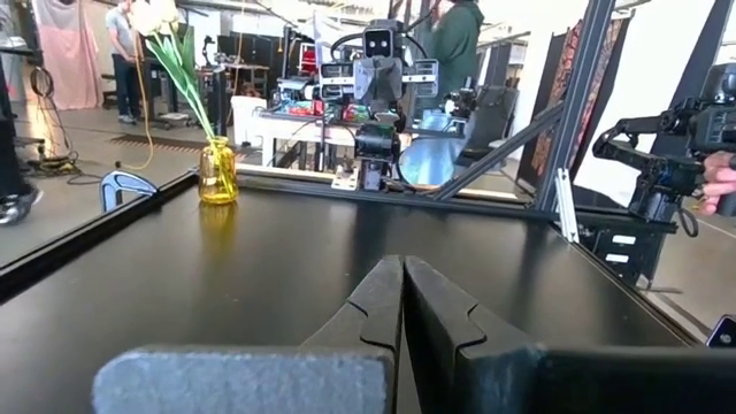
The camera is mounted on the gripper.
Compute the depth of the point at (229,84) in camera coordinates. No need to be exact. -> Approx. 16 feet
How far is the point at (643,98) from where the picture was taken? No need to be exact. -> Approx. 8 feet
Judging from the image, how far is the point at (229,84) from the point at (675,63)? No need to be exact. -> Approx. 15 feet
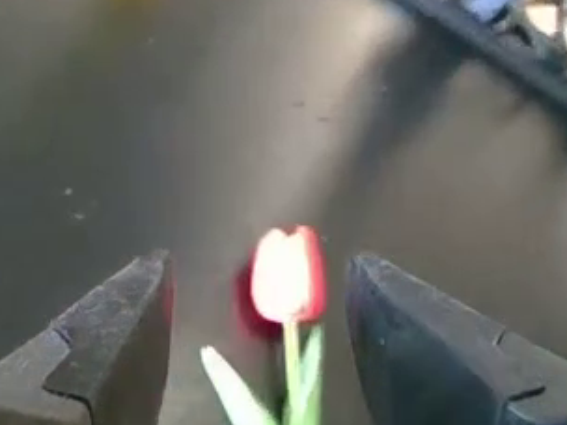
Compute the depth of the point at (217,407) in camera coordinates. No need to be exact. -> Approx. 1 foot
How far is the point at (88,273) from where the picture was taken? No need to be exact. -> Approx. 1 foot
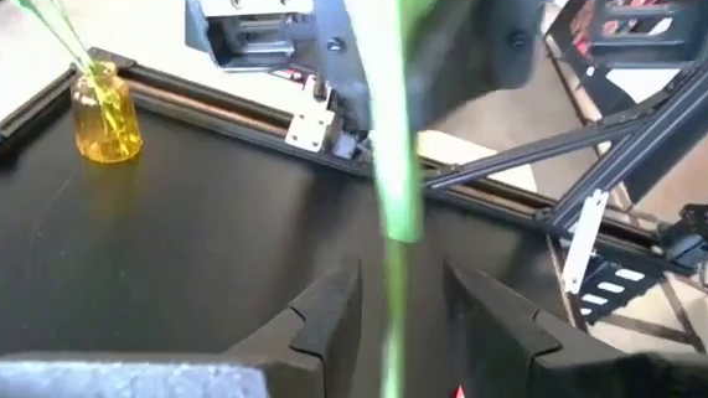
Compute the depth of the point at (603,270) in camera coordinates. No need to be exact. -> Approx. 2 feet
